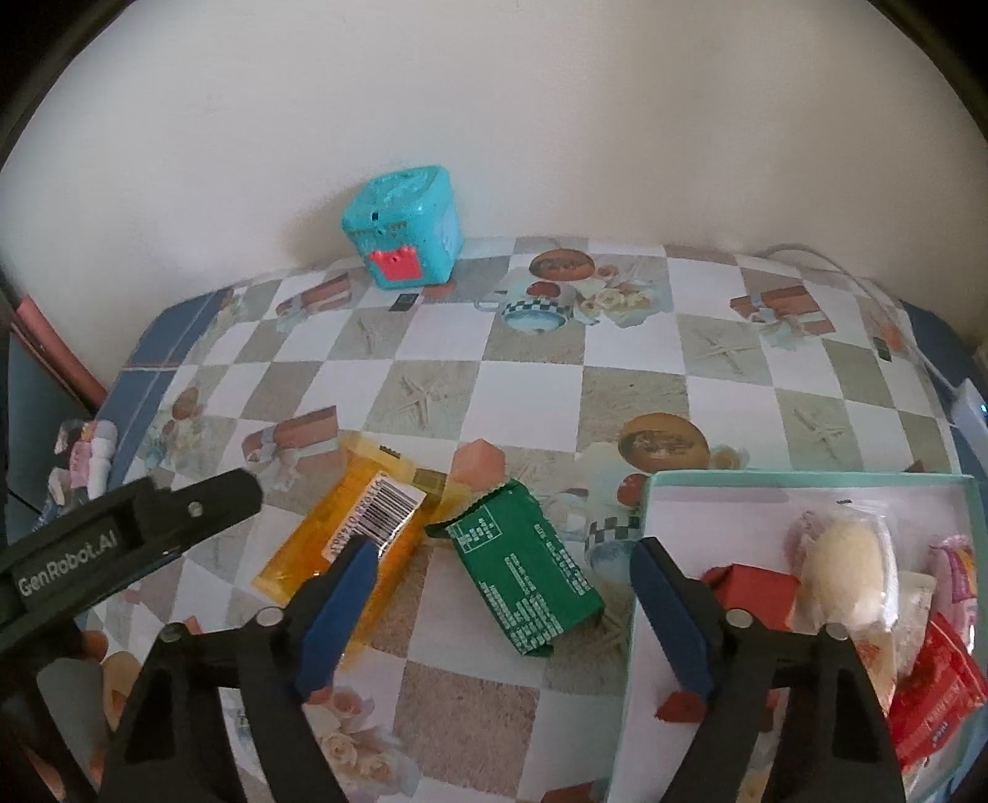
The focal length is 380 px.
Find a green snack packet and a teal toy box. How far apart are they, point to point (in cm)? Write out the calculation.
Green snack packet: pixel (523, 570), depth ≈ 15.2 cm
Teal toy box: pixel (402, 224), depth ≈ 23.8 cm
Gap across the image ≈ 22.4 cm
Depth gap = 23.8 - 15.2 = 8.6 cm
Straight-line distance = √(gap across the image² + depth gap²) = √(22.4² + 8.6²) = 24.0 cm
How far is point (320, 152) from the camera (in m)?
0.256
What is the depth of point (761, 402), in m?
0.199
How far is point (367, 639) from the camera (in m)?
0.167
